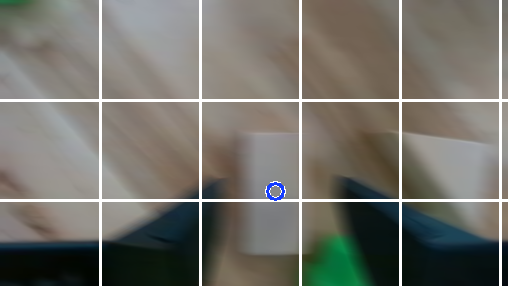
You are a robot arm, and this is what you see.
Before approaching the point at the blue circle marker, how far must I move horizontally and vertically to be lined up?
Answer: Left by 0.1 centimeters / down by 2.1 centimeters
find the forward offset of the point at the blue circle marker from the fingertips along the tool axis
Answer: 3.2 centimeters
